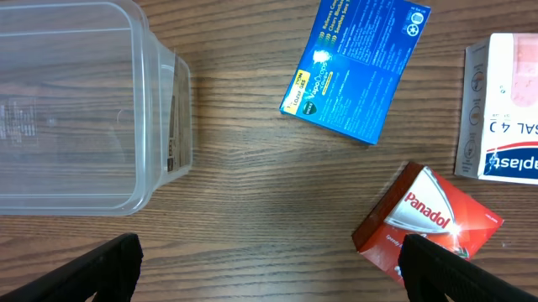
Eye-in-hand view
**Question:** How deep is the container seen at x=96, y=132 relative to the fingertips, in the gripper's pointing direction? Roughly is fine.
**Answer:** 7 in

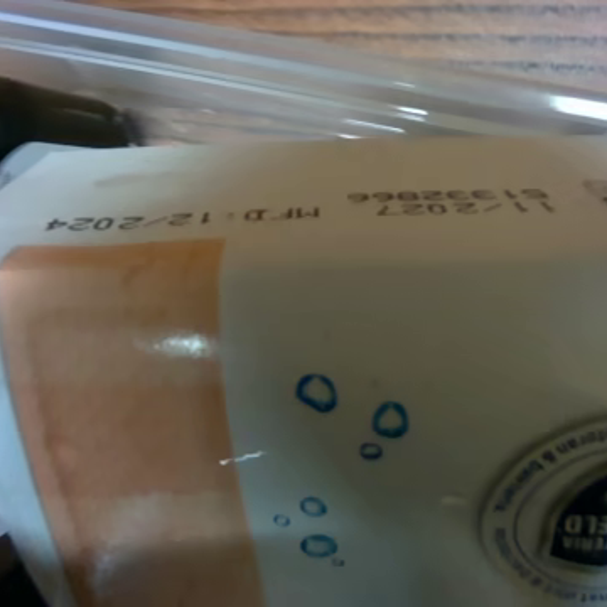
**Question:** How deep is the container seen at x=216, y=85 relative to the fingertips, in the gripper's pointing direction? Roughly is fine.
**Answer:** 6 in

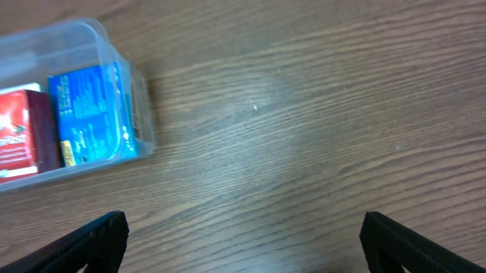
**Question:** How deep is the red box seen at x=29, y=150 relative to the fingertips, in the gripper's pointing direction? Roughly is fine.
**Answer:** 5 in

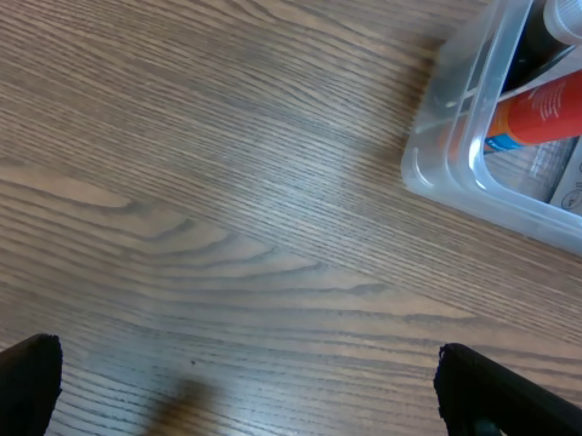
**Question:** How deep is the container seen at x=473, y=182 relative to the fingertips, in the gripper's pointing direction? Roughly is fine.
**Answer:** 4 in

